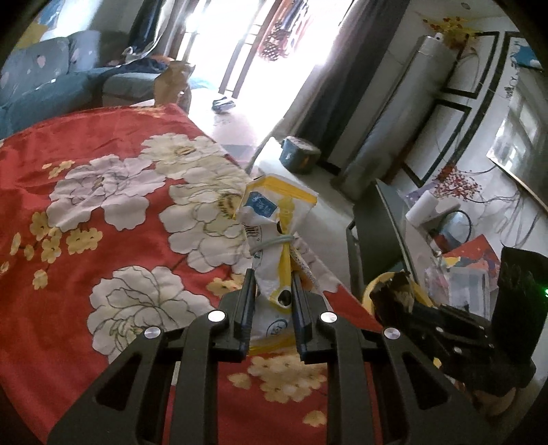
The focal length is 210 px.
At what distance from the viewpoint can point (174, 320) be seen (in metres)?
0.140

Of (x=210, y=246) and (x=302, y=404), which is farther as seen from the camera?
(x=210, y=246)

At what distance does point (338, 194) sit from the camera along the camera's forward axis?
1.777 metres

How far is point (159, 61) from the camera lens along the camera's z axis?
1.399 meters

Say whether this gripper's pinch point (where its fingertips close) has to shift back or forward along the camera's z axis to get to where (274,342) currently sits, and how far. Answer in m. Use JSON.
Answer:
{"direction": "back", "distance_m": 0.036}

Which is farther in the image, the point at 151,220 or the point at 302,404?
the point at 151,220

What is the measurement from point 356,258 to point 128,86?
1.987 m

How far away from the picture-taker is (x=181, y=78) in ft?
2.126

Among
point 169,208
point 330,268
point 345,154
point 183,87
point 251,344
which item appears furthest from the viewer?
point 345,154

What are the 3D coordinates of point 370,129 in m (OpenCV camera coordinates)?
(0.840, -0.825, 1.548)

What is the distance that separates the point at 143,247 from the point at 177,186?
9.6cm

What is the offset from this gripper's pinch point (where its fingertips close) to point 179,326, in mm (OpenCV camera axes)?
(-72, 44, 8)

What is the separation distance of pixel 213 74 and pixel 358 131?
66.67 inches

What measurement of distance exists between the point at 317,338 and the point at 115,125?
0.456 metres

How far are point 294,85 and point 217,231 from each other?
2560 mm

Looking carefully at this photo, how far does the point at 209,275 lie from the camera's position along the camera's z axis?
0.600 ft

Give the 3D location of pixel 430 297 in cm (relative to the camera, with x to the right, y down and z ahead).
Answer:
(51.1, 23.7, 50.9)

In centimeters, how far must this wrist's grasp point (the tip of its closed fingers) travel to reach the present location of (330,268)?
104.1

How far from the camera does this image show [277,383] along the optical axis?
0.132 m

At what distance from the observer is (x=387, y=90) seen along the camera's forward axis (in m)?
1.370

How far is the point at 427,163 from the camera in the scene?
1228 mm

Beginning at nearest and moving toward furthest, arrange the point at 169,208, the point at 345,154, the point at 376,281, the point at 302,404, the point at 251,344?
the point at 251,344 < the point at 302,404 < the point at 169,208 < the point at 376,281 < the point at 345,154

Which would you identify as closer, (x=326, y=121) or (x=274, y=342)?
(x=274, y=342)

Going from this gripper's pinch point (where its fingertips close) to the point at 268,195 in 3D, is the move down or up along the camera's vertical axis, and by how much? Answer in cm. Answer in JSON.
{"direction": "up", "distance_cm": 5.2}

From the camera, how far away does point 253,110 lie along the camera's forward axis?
4.174 ft

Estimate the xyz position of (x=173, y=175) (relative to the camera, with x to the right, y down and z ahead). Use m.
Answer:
(-0.130, -0.065, 0.251)

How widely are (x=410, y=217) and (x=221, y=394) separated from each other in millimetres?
1109
